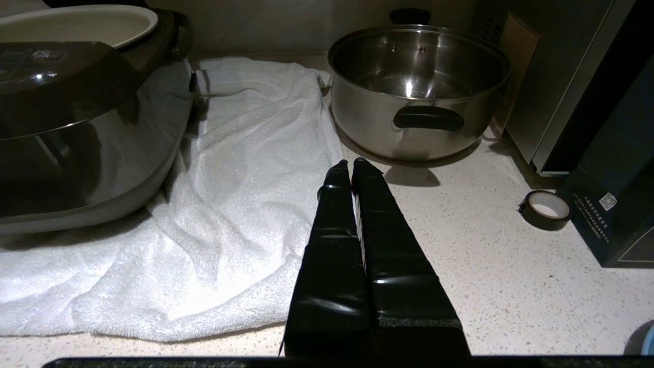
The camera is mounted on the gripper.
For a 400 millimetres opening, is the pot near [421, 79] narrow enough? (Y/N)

Y

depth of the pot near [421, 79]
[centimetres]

The pot near [421, 79] sits about 56.5 centimetres away.

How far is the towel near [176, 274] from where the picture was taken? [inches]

The depth is 13.4 inches.

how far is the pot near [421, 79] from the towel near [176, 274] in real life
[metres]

0.481 metres

